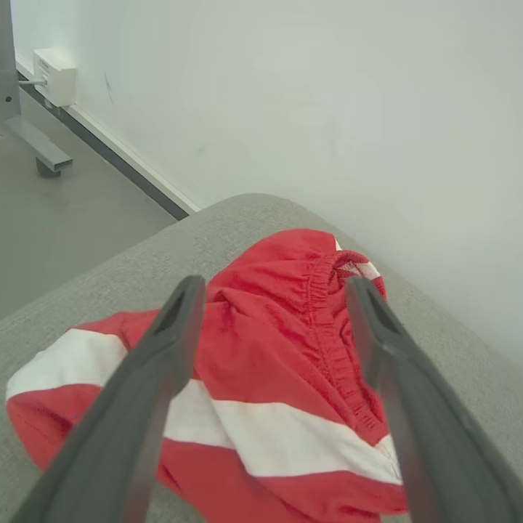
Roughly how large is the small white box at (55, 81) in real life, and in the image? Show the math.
True span ≈ 11.1 cm
Edge pixels: (55, 49), (55, 104)
Apparent span = 104 - 49 = 55 px
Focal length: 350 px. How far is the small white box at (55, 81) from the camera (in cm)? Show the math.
Distance = focal length * true span / apparent span = 350 * 11.1 / 55 = 70.6 cm
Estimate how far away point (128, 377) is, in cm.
7.2
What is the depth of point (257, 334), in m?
0.20
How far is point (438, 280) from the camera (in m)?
0.51
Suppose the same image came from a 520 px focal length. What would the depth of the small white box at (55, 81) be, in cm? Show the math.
Distance = focal length * true span / apparent span = 520 * 11.1 / 55 = 104.9 cm
